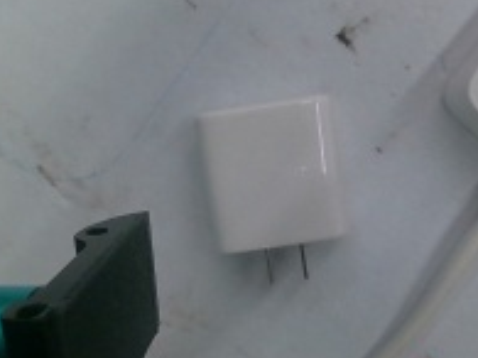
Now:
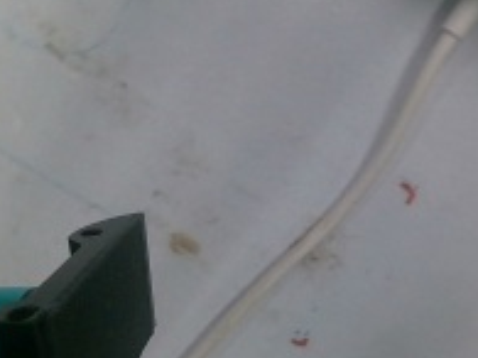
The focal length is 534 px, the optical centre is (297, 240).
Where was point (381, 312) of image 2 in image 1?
out of view
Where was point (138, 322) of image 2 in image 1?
on the gripper
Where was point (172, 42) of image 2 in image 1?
[183, 181]
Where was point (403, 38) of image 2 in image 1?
[442, 204]
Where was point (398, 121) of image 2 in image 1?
[430, 294]
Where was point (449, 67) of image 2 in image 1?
out of view
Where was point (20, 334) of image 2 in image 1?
on the gripper
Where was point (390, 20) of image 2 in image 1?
[430, 185]
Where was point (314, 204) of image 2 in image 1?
out of view
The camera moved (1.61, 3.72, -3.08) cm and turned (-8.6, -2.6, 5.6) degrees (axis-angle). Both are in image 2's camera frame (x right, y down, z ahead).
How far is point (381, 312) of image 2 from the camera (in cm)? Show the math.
Same point in image 1: out of view, so can't triangulate
Depth ~ 27.1 cm
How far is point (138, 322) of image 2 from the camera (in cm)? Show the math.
Same point in image 1: it moves with the camera, so can't triangulate
Depth ~ 10.6 cm
